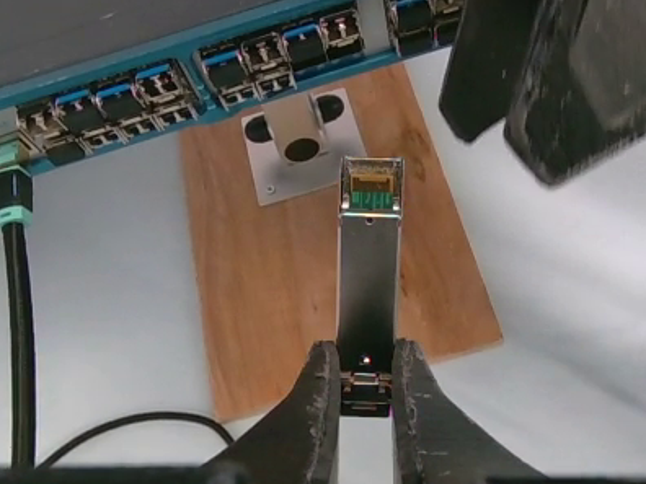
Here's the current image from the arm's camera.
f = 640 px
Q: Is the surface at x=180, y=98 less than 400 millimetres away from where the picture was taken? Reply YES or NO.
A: YES.
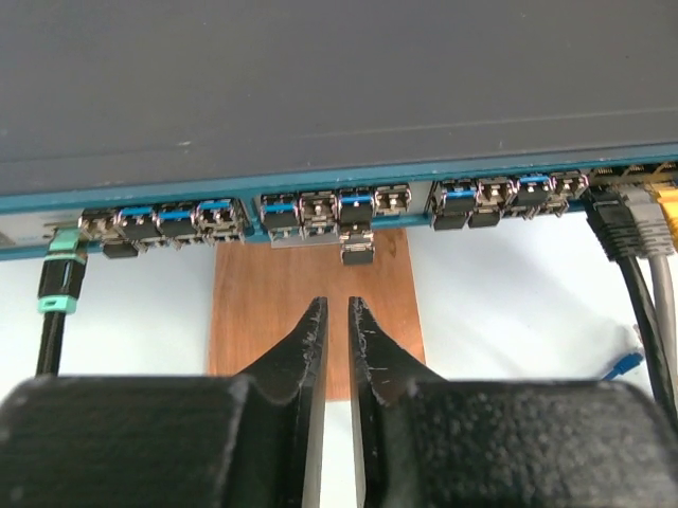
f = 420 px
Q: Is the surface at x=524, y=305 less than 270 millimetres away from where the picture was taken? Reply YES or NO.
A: NO.
